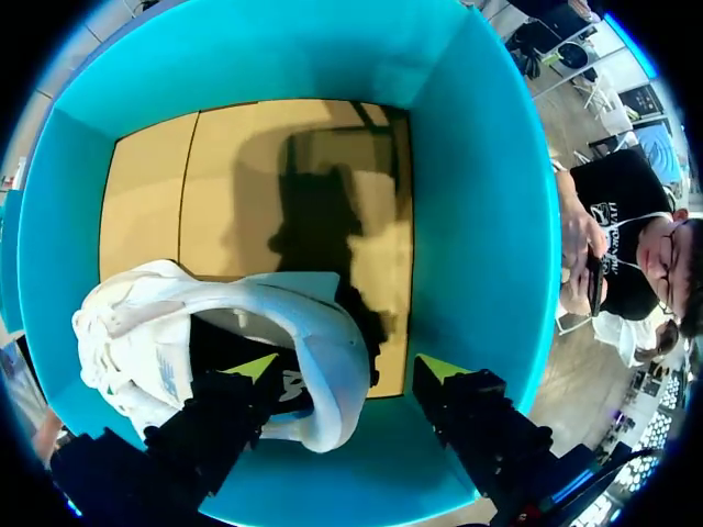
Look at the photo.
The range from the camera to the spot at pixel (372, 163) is 7 inches.
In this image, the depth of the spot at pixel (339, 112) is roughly 7 inches.
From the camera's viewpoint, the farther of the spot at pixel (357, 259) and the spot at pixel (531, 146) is the spot at pixel (357, 259).
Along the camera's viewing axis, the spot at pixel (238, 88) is 6 inches out.
